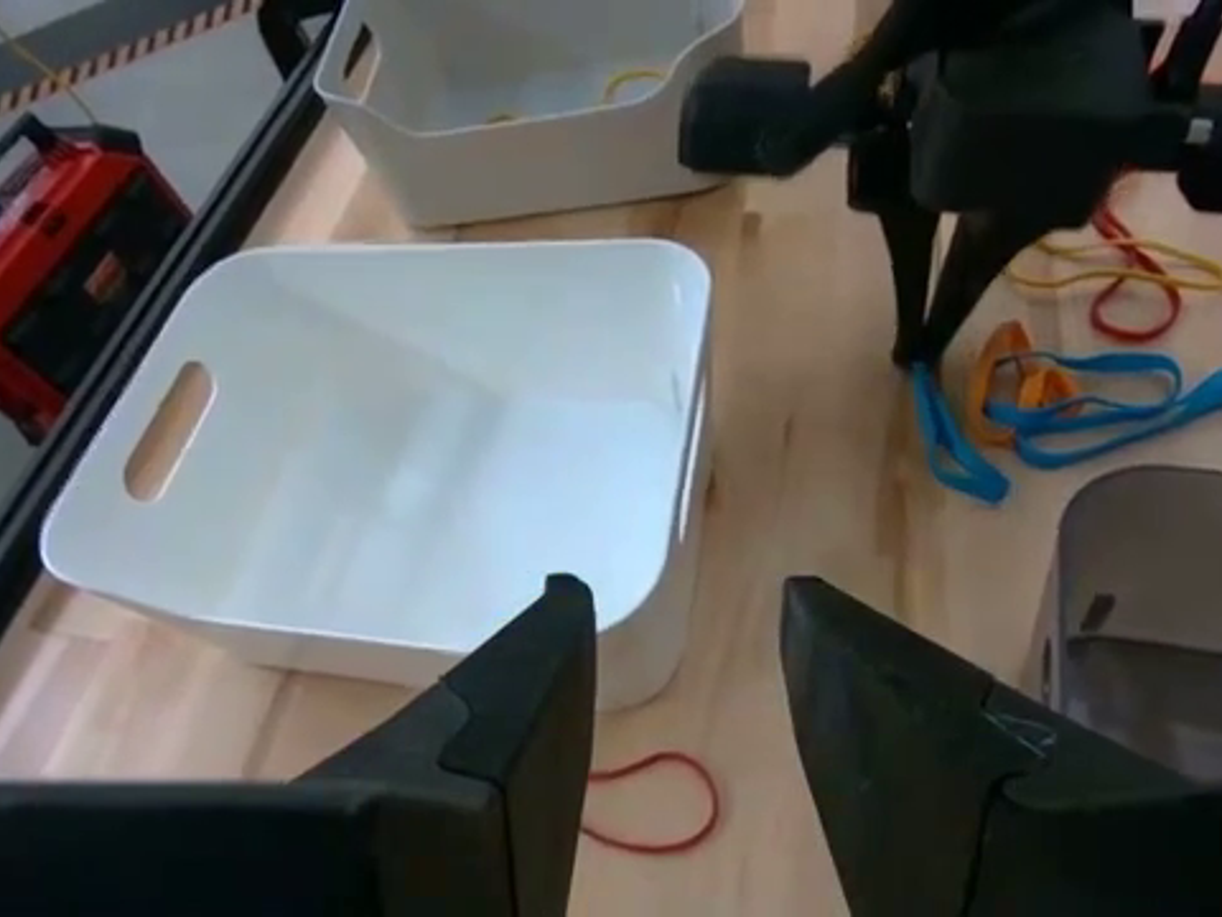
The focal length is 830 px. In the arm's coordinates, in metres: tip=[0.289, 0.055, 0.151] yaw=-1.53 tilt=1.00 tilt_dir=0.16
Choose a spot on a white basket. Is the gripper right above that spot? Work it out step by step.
White basket: at (510, 62)
Spot straight below the gripper: (756, 861)
Offset right in the picture ~ -0.097 m
Offset up in the picture ~ 0.419 m
Picture right, in the arm's axes = (cos(yaw), sin(yaw)) = (cos(-1.53), sin(-1.53)) = (0.041, -0.999)
Picture up, in the arm's axes = (-sin(yaw), cos(yaw)) = (0.999, 0.041)
Move = offset right * picture right + offset up * picture up = -0.097 * (0.041, -0.999) + 0.419 * (0.999, 0.041) = (0.415, 0.114) m
Goal = tip + move = (0.289, 0.055) + (0.415, 0.114) = (0.704, 0.169) m
Distance to move = sqrt(0.415**2 + 0.114**2) = 0.430 m
Lined up (within 0.02 m)? 0.430 >= 0.02, so no
